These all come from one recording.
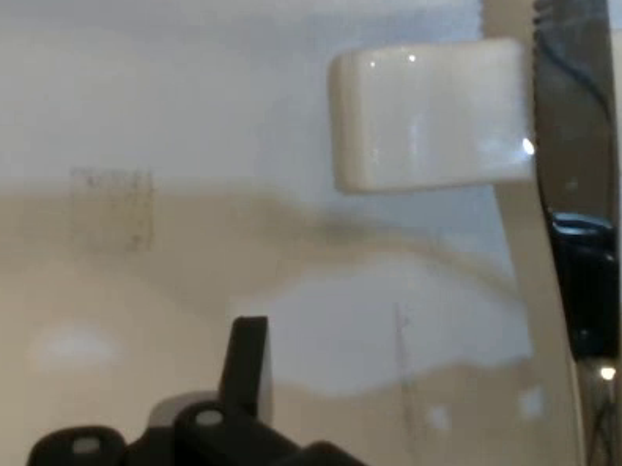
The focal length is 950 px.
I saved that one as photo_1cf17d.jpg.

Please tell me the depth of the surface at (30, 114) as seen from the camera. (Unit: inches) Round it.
~9 inches
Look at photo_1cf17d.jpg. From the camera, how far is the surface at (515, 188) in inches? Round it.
~9 inches
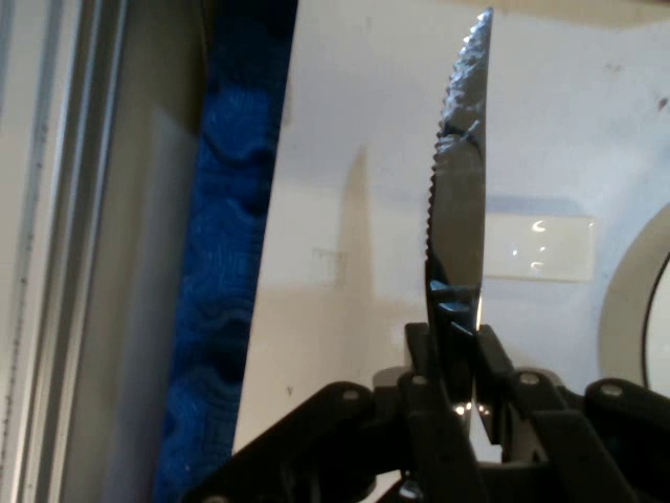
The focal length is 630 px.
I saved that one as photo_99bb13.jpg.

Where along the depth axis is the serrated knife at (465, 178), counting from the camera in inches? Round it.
~6 inches
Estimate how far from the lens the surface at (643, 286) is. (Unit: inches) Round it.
~12 inches
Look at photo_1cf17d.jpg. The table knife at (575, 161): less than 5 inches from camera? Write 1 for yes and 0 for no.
0
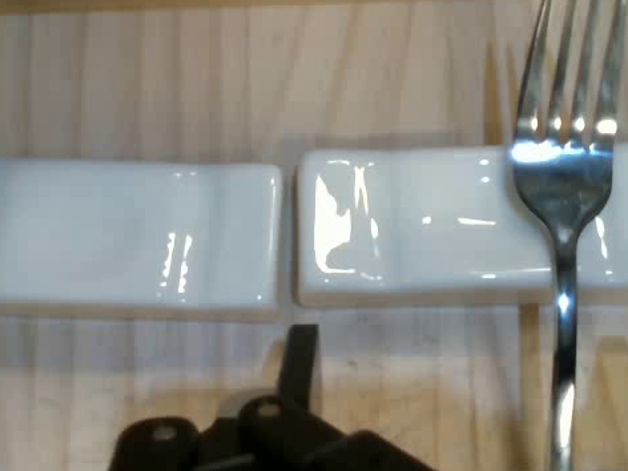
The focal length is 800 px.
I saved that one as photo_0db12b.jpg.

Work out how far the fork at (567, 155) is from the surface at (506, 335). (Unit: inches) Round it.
~2 inches
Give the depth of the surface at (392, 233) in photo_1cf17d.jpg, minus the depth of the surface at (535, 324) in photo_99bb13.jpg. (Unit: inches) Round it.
-4 inches
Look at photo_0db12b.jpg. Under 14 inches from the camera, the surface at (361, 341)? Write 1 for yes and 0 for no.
1
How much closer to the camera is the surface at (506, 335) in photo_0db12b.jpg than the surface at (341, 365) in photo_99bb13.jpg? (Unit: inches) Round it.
4 inches
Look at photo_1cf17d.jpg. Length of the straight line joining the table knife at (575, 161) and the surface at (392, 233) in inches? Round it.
~2 inches
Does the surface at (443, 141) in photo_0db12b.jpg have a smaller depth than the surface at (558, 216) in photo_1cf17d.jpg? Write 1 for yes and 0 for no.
0
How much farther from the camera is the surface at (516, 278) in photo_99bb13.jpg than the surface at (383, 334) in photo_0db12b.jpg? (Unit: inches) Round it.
3 inches
